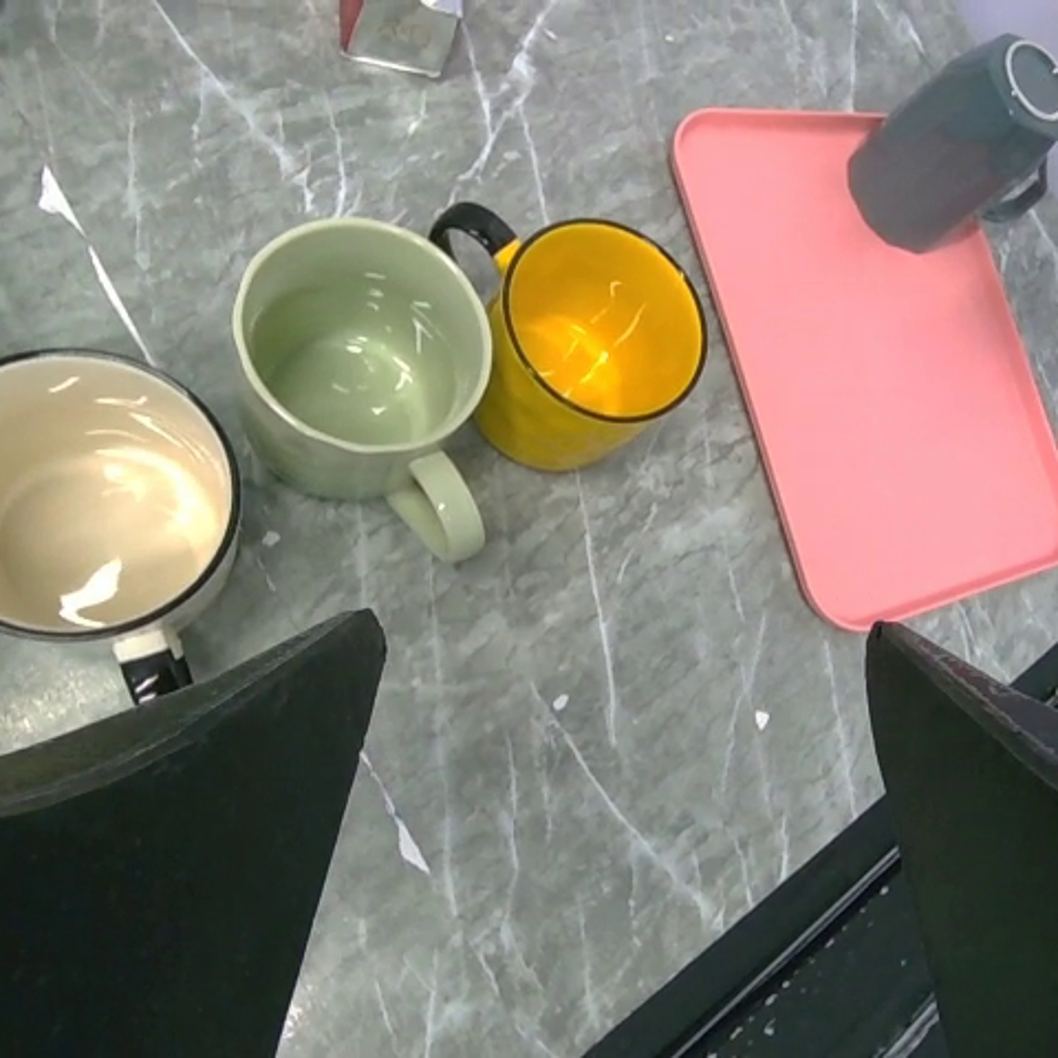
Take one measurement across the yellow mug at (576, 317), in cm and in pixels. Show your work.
Real size ~ 9.4 cm
Edge pixels: (554, 225), (609, 453)
Size in the image = sqrt((609 - 554)**2 + (453 - 225)**2) = 235 px
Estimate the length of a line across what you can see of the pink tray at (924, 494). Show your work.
Real size ~ 30.9 cm
Edge pixels: (804, 113), (955, 599)
Size in the image = sqrt((955 - 804)**2 + (599 - 113)**2) = 509 px
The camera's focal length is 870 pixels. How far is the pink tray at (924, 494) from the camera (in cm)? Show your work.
Depth = focal length * real size / size in the image = 870 * 30.9 / 509 = 52.8 cm
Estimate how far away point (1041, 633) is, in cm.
53.3
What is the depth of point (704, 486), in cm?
44.9
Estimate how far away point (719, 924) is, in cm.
40.3
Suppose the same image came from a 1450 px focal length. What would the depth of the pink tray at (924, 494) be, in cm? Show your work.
Depth = focal length * real size / size in the image = 1450 * 30.9 / 509 = 88.0 cm
